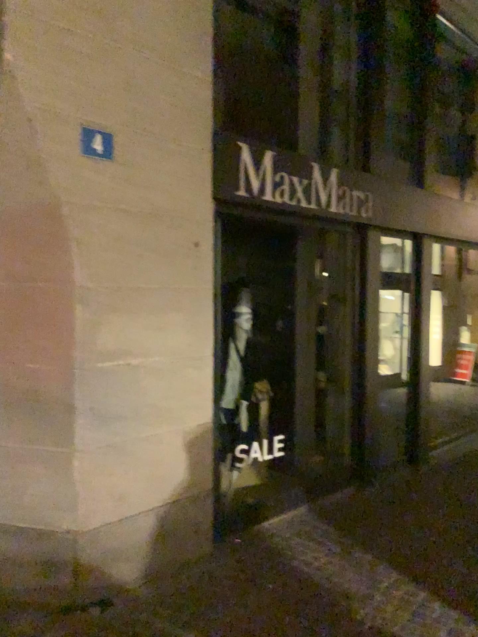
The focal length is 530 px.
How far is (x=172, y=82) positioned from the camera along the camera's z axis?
3246 millimetres

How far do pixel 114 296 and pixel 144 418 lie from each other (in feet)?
2.47

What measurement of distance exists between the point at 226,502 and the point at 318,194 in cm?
258

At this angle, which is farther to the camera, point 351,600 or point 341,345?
point 341,345

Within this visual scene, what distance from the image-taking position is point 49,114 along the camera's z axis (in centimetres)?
270

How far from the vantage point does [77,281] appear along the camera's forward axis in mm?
2842

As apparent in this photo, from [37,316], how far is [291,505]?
2651 millimetres

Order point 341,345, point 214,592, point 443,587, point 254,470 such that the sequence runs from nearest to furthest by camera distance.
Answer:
point 214,592 < point 443,587 < point 254,470 < point 341,345

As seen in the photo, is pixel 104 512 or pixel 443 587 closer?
pixel 104 512

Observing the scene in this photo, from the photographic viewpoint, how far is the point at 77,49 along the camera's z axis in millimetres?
2785

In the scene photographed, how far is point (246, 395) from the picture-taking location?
4934mm

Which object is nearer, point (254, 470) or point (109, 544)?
point (109, 544)

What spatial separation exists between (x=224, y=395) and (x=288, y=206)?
1.76 m

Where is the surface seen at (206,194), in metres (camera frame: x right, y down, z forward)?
(-0.20, -0.77, 3.48)

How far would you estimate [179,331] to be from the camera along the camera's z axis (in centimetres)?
336

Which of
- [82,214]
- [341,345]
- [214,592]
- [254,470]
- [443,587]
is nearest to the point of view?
[82,214]

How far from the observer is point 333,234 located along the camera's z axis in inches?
193

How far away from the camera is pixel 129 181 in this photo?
120 inches

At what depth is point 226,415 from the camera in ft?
15.0

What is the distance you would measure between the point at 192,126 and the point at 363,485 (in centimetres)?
354

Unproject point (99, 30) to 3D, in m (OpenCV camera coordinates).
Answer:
(-0.74, -1.52, 2.87)

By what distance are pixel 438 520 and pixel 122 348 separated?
9.85ft

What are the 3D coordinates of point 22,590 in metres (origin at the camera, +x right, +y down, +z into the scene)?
(-1.19, 1.53, 2.93)
